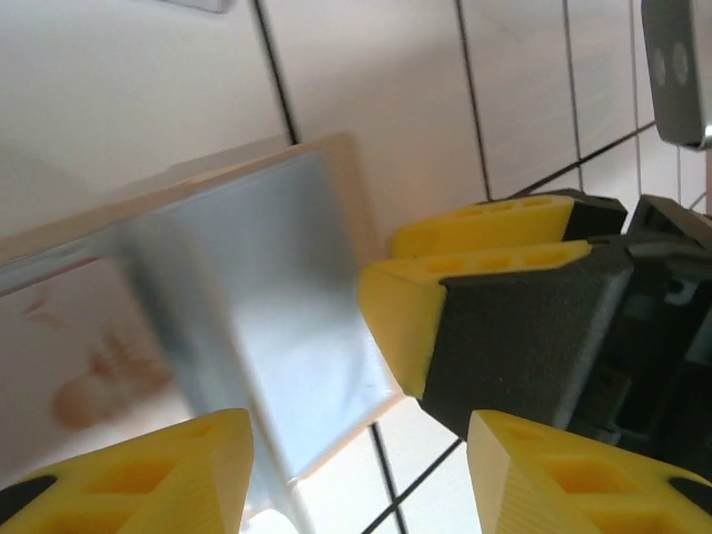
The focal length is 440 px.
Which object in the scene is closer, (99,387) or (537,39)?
(99,387)

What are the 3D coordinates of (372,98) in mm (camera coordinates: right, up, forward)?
(7, 63, 160)

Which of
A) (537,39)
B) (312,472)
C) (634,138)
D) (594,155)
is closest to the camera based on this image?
(312,472)

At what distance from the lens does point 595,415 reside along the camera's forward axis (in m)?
0.100

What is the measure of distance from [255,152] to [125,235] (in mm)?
46

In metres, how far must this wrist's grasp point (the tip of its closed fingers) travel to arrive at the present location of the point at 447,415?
0.028

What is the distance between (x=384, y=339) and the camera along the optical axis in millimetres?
123

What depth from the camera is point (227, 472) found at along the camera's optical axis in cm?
7.9

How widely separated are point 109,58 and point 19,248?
50 mm

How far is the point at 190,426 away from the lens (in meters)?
0.081

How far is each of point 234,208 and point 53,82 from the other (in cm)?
4.9

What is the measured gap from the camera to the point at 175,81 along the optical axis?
0.116 meters

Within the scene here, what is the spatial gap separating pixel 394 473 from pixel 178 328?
0.118 meters

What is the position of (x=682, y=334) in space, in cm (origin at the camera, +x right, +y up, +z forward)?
(6.9, -1.4, 9.1)

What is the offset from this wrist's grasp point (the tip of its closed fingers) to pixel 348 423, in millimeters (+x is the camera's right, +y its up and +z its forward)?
(-3, -23, 71)

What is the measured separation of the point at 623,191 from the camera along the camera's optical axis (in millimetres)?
319

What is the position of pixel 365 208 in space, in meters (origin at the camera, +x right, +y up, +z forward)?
(0.004, 0.022, 0.162)

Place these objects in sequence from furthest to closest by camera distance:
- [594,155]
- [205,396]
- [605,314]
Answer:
[594,155] > [205,396] > [605,314]

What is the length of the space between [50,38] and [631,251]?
0.449ft

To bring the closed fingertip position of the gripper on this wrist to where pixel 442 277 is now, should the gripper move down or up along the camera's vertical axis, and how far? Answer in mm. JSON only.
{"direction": "up", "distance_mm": 32}

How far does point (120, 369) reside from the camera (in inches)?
4.19

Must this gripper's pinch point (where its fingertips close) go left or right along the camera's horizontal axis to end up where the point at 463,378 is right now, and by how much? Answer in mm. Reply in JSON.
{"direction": "right", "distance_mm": 25}

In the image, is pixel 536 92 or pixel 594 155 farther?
pixel 594 155

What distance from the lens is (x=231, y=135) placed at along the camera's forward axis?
0.128m

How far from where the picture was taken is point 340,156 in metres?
0.153

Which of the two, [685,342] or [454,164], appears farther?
[454,164]
